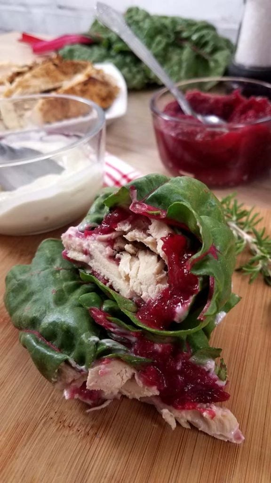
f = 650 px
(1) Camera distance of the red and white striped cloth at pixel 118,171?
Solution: Looks like 20.4 in.
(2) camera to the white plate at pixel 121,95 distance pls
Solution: The camera is 24.6 in from the white plate at pixel 121,95.
